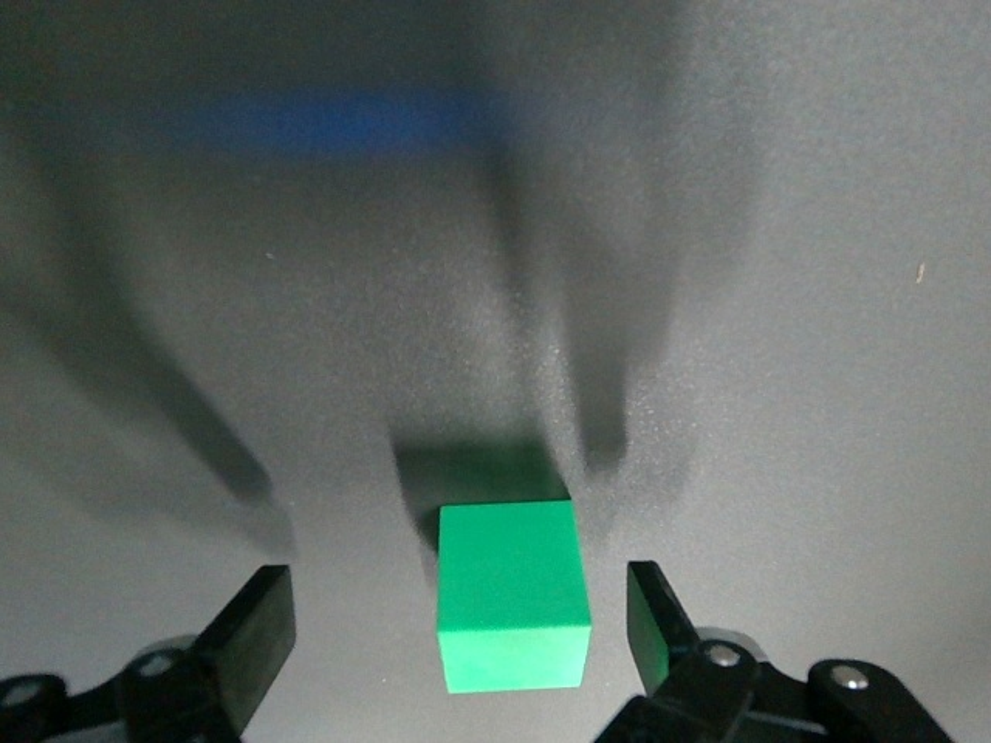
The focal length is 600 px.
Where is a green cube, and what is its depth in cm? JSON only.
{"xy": [514, 619], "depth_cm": 13.3}
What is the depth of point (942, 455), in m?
0.146
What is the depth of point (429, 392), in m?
0.123
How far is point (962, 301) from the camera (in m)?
0.114
